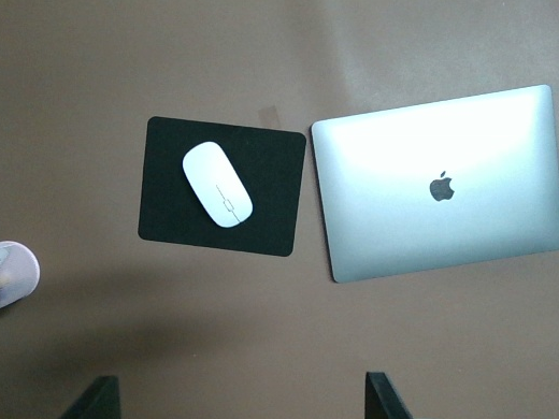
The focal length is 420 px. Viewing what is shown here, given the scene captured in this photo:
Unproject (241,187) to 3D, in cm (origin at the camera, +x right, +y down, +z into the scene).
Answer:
(-4.8, -2.7, 52.5)

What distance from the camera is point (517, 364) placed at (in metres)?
0.556

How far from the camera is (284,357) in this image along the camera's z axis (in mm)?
558

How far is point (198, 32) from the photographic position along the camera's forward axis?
1.734ft

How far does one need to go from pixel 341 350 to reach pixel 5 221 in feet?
1.585

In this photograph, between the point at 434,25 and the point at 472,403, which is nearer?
the point at 434,25

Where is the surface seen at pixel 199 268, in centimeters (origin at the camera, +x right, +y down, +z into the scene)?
(-10.7, 7.8, 55.0)

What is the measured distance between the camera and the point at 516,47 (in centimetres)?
52.7

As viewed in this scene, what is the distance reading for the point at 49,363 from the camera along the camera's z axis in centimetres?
56.0

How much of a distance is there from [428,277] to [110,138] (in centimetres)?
45.4

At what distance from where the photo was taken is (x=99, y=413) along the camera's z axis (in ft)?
0.421

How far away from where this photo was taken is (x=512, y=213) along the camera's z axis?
0.535 metres

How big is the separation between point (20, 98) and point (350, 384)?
0.578 meters

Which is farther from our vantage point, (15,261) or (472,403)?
(472,403)

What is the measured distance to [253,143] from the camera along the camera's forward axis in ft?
1.763

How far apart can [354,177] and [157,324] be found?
0.327 meters

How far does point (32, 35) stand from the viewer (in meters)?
0.530

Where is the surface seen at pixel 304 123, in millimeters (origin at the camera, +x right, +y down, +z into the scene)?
(32, -110, 536)

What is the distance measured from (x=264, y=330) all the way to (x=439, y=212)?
275 mm

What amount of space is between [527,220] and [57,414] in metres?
0.688
